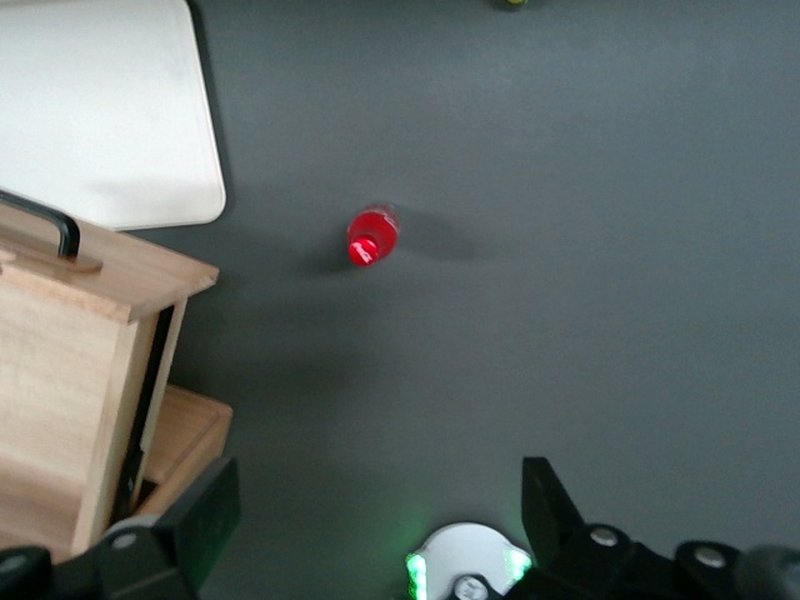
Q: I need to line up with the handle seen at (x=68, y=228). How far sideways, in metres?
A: left 0.249
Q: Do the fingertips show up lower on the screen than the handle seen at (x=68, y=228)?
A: yes
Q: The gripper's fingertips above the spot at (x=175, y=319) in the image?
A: no
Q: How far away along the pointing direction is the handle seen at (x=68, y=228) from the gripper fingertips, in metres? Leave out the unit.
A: 0.221
